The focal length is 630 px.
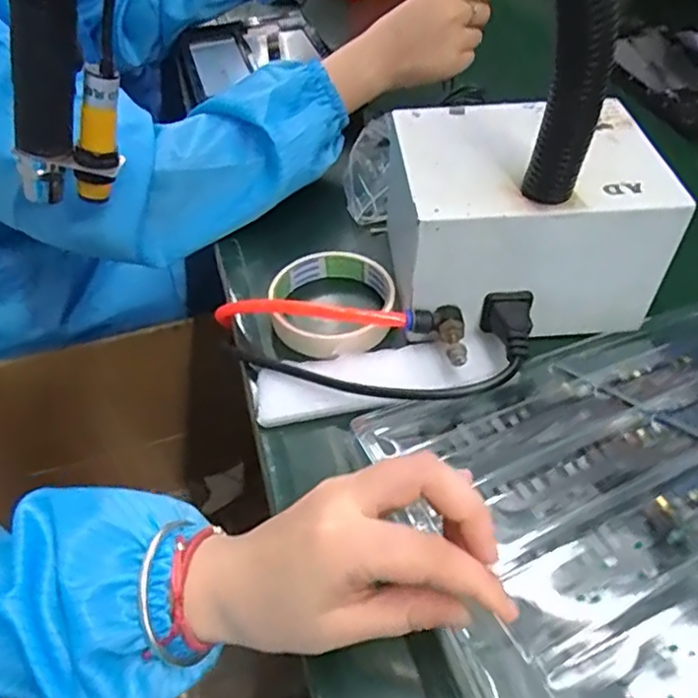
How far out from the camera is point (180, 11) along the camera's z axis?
0.724 meters

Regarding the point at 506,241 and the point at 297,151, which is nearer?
the point at 506,241

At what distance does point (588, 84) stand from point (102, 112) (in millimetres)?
238

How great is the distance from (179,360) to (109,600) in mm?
457

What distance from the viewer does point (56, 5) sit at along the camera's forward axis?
0.276m

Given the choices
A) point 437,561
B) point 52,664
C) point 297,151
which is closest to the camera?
point 437,561

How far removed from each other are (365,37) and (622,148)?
0.782ft

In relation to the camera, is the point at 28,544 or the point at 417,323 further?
the point at 417,323

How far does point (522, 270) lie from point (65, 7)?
277mm

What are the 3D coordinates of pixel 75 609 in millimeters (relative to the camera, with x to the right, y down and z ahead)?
(-111, 106, 256)

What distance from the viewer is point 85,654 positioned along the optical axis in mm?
251

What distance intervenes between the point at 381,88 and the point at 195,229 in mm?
200

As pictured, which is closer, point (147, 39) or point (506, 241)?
point (506, 241)

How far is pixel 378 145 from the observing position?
58.7 centimetres

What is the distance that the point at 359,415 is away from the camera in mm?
379

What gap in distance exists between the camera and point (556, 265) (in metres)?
0.379

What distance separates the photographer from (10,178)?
0.443 m

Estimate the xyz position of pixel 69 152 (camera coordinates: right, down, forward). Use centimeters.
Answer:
(-14.3, -10.1, 31.4)

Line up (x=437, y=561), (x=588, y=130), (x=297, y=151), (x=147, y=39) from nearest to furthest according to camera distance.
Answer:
(x=437, y=561) → (x=588, y=130) → (x=297, y=151) → (x=147, y=39)

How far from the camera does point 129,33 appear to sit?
75.1 cm

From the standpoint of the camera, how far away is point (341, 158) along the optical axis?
55.7 cm

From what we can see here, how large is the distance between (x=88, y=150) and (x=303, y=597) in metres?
0.239

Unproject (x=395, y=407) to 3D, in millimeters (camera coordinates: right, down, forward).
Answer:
(28, 35, 376)
